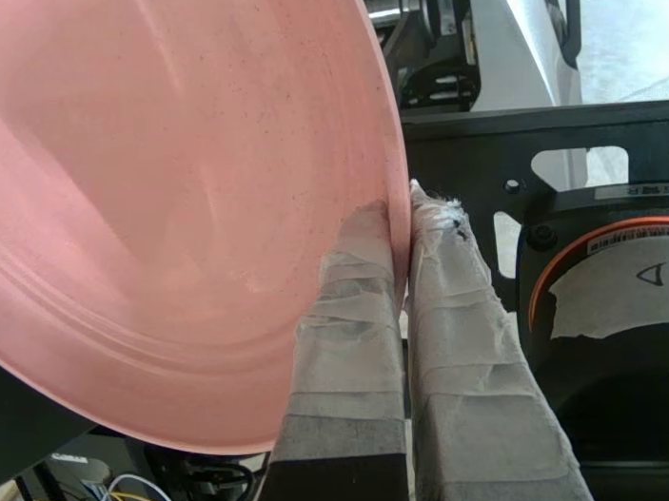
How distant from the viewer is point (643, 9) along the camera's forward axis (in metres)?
0.937

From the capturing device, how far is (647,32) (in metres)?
0.952

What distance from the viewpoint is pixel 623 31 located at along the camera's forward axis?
961mm

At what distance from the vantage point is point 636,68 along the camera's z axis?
98.4 centimetres

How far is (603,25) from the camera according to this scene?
963 mm
